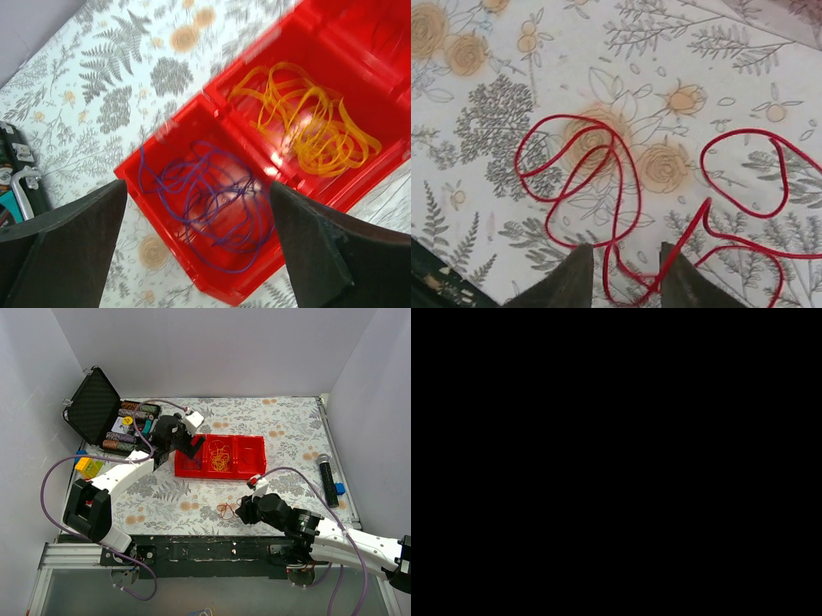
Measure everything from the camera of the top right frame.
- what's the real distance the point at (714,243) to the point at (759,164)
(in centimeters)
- 5 cm.
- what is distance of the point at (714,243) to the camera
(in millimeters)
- 209 mm.
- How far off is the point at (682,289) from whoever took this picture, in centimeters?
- 10 cm.
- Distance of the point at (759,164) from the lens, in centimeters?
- 21 cm.
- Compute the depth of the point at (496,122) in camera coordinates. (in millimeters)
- 259 mm.
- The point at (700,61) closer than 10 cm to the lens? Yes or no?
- No.
